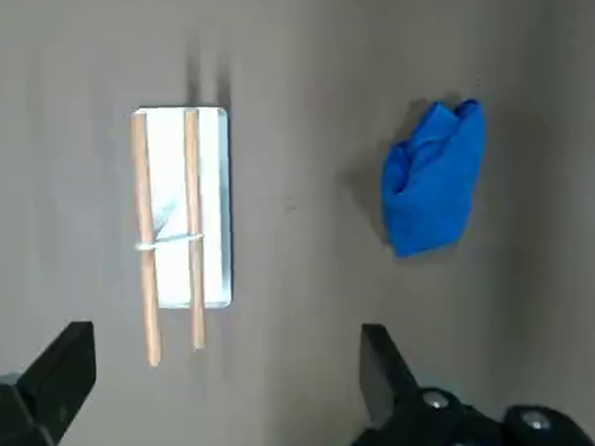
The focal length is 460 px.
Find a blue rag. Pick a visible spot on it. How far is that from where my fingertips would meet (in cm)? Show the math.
Where the fingertips would meet: at (230, 331), depth ≈ 15.6 cm
Blue rag: at (430, 176), depth ≈ 49.0 cm
Ahead = object depth - fingertip depth = 49.0 - 15.6 = 33.4 cm
Right of the fingertips ≈ 19.7 cm
Down from the fingertips ≈ -5.7 cm
Total distance = √(ahead² + right² + down²) = √(33.4² + 19.7² + (-5.7)²) = 39.2 cm
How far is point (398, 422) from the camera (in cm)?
8.8
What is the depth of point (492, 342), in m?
0.562
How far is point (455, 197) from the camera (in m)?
0.502
